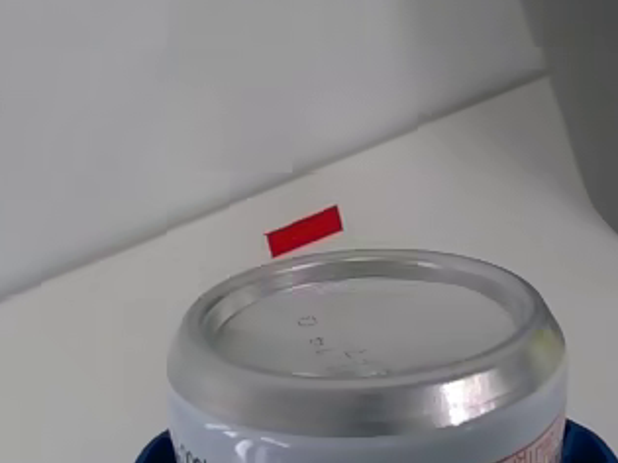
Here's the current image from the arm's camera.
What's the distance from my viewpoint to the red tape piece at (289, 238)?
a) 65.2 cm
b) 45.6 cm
b)
